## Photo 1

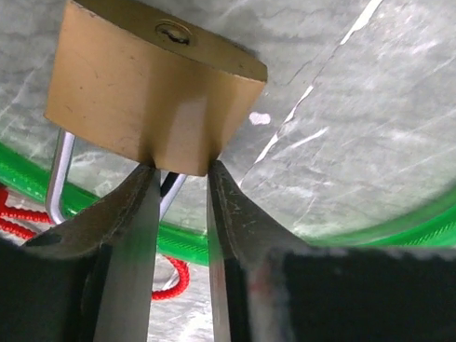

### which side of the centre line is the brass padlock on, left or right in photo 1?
Left

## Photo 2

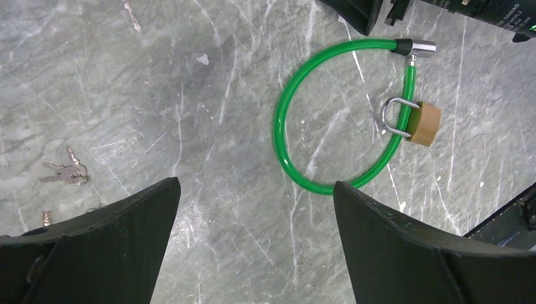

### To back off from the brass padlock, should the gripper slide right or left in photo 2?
Left

